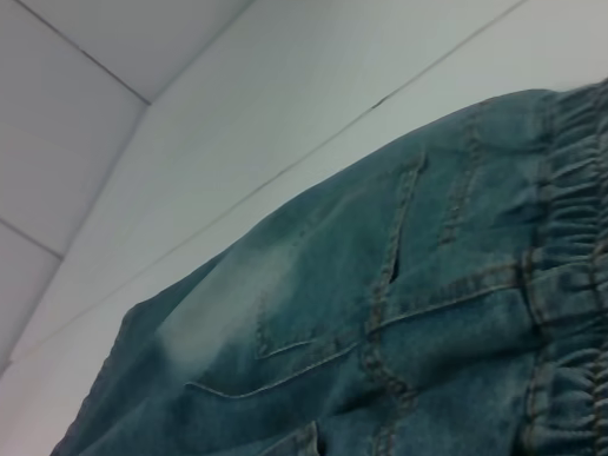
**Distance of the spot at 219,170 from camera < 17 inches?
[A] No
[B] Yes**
A

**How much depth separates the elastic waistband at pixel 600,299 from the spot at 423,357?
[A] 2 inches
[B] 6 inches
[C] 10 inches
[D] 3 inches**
A

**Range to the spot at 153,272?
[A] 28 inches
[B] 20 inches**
A

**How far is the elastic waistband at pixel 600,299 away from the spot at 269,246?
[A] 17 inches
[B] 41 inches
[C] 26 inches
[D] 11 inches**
D

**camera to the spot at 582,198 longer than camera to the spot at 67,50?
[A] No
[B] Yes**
A

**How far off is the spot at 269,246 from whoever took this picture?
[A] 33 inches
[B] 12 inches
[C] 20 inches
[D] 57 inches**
C

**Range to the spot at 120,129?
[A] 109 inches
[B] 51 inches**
B

